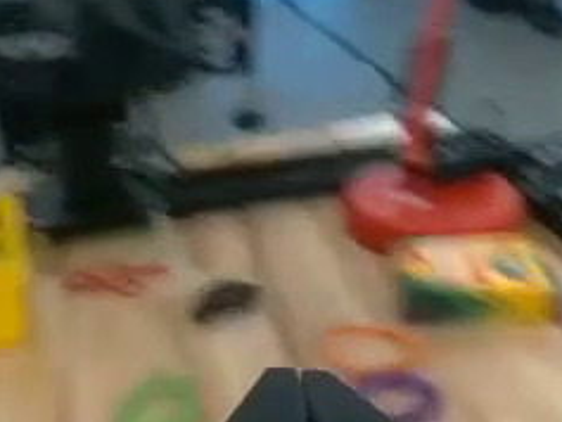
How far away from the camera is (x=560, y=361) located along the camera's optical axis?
48.4cm

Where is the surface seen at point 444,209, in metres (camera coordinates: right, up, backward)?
(0.131, 0.000, -0.632)

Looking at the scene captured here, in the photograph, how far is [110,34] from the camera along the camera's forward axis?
46.0cm

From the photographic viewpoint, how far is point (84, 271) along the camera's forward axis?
2.014ft

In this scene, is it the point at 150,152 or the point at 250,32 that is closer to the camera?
the point at 250,32

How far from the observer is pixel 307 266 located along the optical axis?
0.61 metres

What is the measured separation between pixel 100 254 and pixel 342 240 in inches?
7.99

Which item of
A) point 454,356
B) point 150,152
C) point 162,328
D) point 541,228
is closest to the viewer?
point 454,356

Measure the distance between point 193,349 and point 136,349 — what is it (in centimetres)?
3.9

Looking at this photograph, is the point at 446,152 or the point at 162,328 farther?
the point at 446,152

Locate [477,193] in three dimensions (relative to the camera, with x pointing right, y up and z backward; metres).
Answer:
(0.163, 0.013, -0.654)

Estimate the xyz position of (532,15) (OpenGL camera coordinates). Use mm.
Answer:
(1392, 1080, -4450)

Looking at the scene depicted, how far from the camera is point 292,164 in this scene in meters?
0.76

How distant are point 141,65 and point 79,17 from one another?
0.149ft

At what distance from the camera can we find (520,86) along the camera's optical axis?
12.166 ft

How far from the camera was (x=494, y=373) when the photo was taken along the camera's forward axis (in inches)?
18.76

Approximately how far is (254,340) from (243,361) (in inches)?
1.00

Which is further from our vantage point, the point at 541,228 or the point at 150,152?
the point at 150,152

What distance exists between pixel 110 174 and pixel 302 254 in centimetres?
18.2

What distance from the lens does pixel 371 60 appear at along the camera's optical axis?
3.48 meters

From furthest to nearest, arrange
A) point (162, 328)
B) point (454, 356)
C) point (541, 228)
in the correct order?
point (541, 228), point (162, 328), point (454, 356)

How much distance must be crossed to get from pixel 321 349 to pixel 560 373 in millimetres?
148

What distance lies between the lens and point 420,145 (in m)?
0.65
